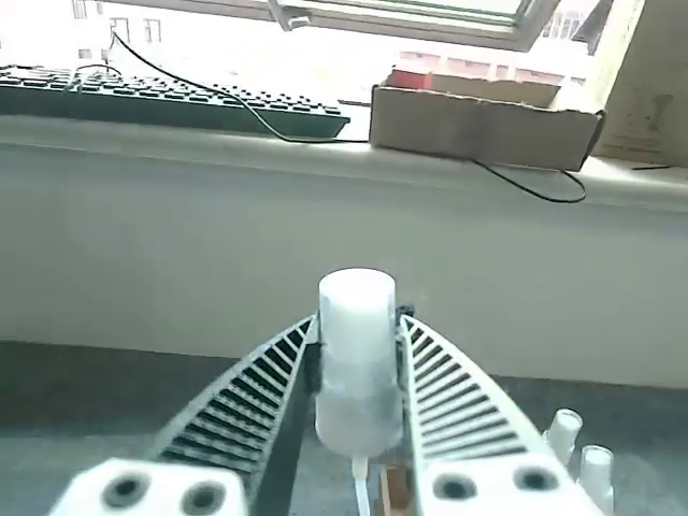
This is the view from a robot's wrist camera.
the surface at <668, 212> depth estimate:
50.1cm
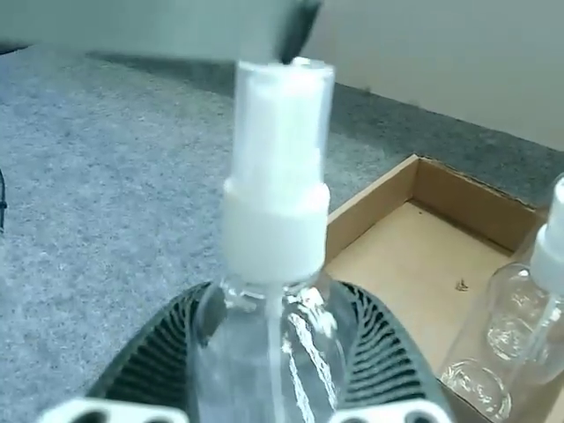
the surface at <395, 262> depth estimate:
28.5cm
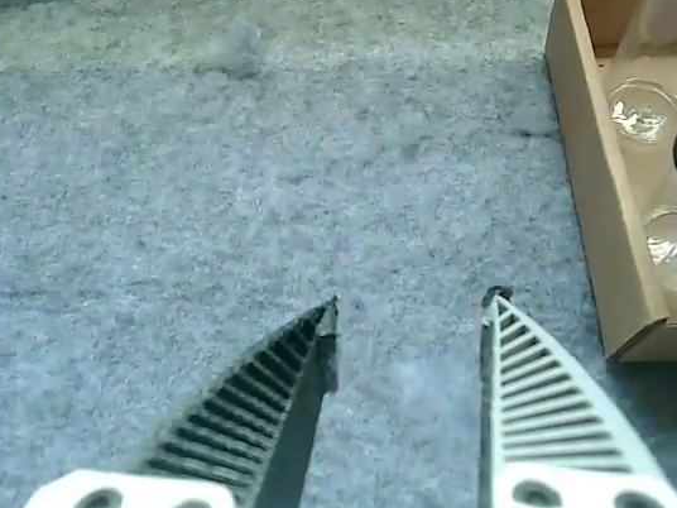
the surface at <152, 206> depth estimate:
24.7cm
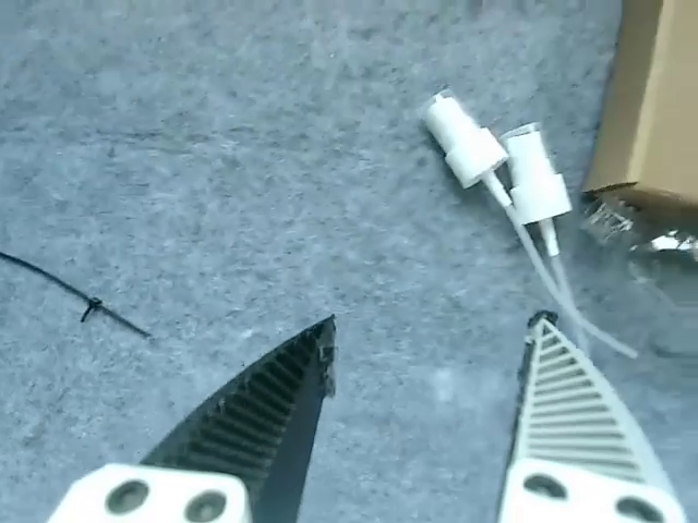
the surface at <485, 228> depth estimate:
23.3cm
